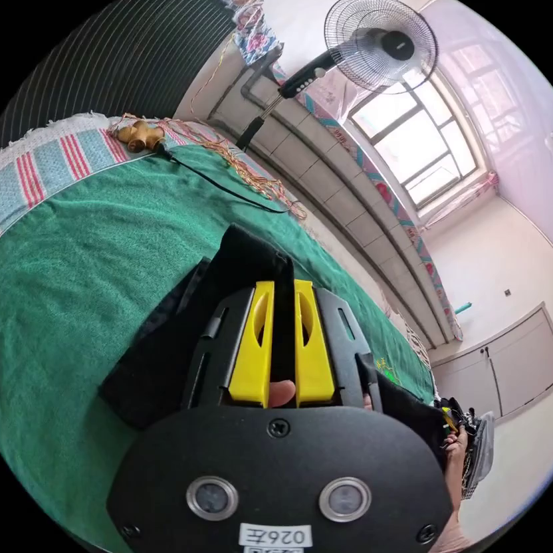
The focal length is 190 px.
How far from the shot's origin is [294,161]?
1067 mm

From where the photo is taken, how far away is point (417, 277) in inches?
54.03

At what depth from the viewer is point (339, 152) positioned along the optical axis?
0.965 meters

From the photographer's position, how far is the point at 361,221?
120.1cm

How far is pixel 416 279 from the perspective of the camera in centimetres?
138.8

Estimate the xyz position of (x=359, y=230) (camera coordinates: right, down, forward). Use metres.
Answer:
(0.593, -0.338, 1.252)

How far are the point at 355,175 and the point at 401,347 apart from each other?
1013mm

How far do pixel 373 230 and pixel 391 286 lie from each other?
0.618 m

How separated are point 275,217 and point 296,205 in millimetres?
222

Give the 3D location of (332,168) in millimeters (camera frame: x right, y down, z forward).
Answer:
(344, -681, 1038)

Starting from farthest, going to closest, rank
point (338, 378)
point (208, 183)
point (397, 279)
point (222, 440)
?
point (397, 279)
point (208, 183)
point (338, 378)
point (222, 440)

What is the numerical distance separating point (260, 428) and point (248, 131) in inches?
40.94

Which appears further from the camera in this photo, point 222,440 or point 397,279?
point 397,279

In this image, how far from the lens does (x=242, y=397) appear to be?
0.197 ft

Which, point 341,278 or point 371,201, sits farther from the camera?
point 371,201

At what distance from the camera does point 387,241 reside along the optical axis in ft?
4.083

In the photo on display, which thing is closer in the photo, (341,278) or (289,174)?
(341,278)

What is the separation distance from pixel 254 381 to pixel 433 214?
4.369m

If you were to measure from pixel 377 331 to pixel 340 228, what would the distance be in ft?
2.943

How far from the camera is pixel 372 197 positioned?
42.47 inches

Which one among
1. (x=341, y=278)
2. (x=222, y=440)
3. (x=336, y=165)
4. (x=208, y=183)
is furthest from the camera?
(x=336, y=165)

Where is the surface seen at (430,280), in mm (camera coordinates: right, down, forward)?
(1391, 18, 1352)

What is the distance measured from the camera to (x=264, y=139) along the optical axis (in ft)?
3.323
